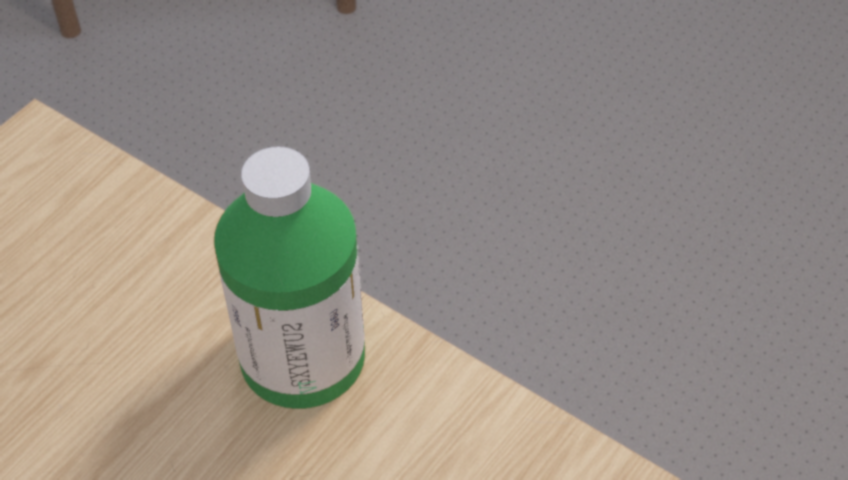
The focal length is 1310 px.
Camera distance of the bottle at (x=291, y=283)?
23.5 in

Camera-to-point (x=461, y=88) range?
67.7 in

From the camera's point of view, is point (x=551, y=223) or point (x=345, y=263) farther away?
point (x=551, y=223)

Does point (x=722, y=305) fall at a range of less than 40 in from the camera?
nope

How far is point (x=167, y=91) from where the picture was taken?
67.8 in

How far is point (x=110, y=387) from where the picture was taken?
27.0 in

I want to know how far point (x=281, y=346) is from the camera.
24.9 in

